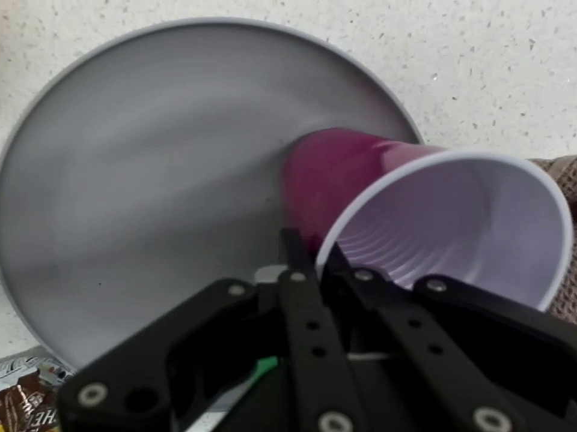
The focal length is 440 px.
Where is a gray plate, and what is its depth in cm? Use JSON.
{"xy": [137, 200], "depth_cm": 26.2}
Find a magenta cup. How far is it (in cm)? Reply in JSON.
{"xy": [500, 237], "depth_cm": 17.0}
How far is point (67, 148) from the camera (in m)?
0.244
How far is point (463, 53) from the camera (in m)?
0.237
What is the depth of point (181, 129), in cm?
24.4
